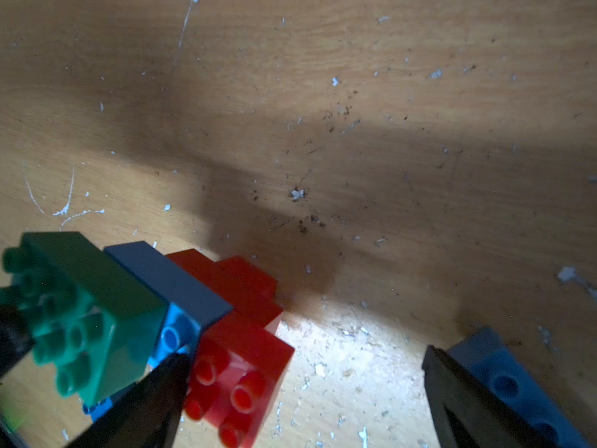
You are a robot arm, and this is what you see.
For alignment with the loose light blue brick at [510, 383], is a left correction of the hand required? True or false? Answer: False
